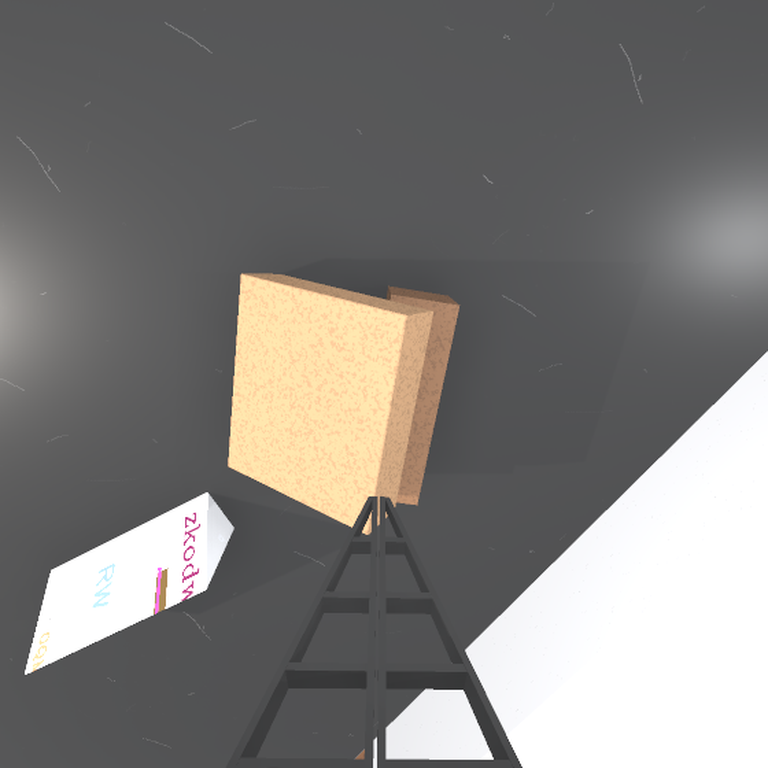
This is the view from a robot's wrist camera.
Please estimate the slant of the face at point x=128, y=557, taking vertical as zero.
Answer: around 29 deg
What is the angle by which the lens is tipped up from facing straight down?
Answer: around 18 deg
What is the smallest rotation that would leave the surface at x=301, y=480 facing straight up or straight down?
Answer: around 31 deg
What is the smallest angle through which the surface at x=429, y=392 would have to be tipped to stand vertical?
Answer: around 90 deg
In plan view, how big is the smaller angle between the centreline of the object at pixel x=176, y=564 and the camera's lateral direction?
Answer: around 28 deg
